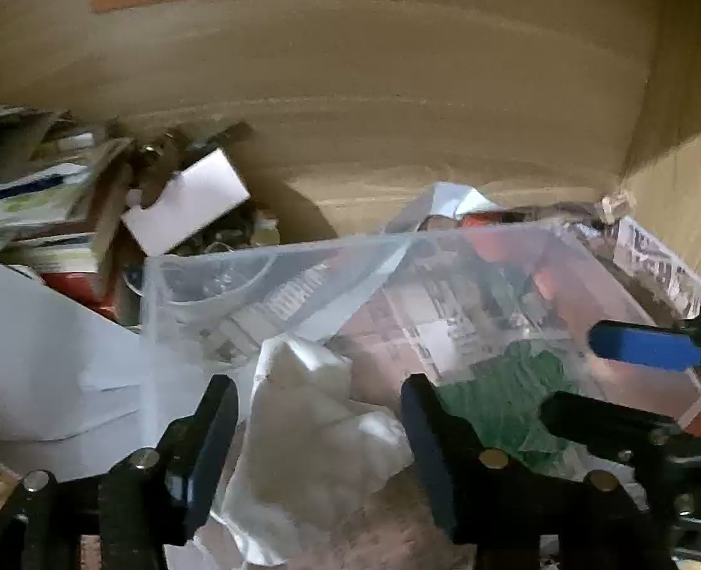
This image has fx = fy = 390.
how far away is the white box seen at (188,201) from the camera in this shot
Answer in inches.

It's roughly 7.9 in from the lens.

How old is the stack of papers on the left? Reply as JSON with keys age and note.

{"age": null, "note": "can't tell from a photo"}

Pixel (515,201) is further than pixel (503,76) by how much, in inches?

Pixel (515,201) sits 3.8 in further back.

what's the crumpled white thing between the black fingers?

A crumpled white cloth or tissue

Judging from the image, how far is the white cloth seen at (315,434) from pixel (105,437), in inches?

roughly 4.8 in

distance from camera to the white cloth seen at (315,434), in inches?

Looks like 5.5 in.

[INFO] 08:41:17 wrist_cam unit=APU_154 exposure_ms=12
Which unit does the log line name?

The log line names unit APU_154.

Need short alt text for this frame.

Gripper above a cluttered storage bin

